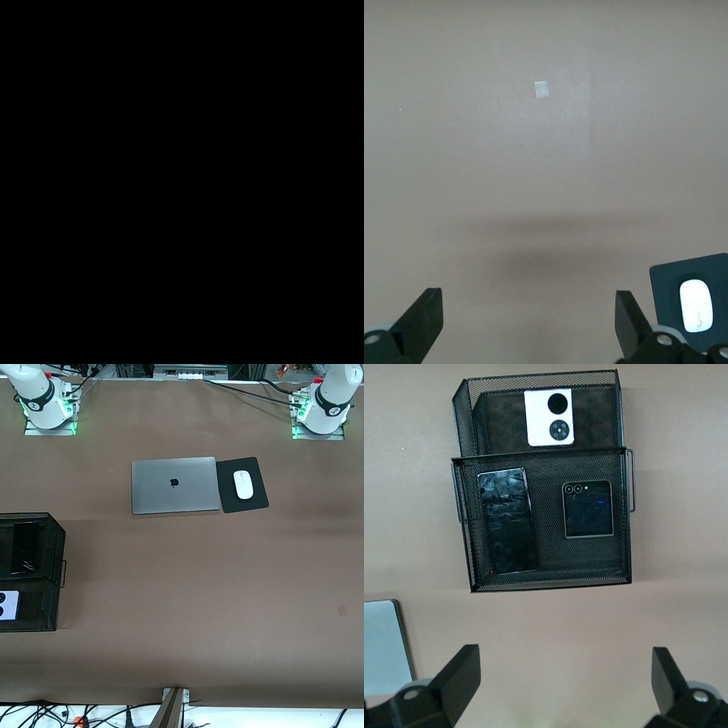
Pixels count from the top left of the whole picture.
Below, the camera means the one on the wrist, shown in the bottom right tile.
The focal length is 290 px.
Relative to the end effector, the slab phone seen at (507, 520) falls on the left.
Relative to the end effector, the black flip phone seen at (587, 508) falls on the right.
Relative to the end effector, the lavender-white phone seen at (550, 417) falls on the left.
In the pointing direction, the distance still to close between the jaws and the lavender-white phone seen at (550, 417) is 34 cm.
